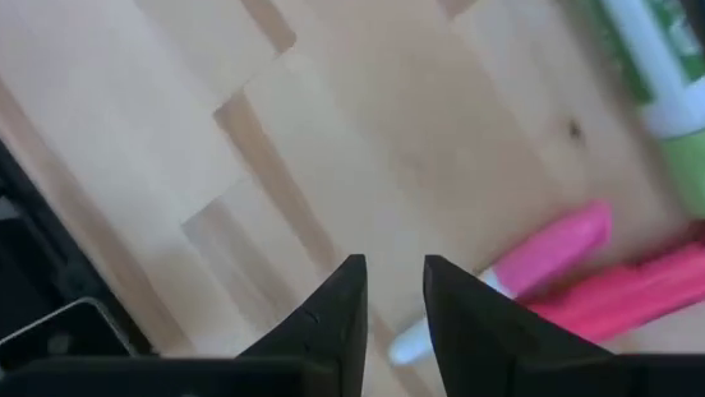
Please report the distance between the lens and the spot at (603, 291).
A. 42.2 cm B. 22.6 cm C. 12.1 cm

C

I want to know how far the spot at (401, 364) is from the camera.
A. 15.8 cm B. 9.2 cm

A

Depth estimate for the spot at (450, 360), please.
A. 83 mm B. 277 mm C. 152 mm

A

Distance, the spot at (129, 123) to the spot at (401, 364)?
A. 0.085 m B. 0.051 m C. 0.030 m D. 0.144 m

D

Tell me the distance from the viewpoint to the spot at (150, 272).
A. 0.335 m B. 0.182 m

B

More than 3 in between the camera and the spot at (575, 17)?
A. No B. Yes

B

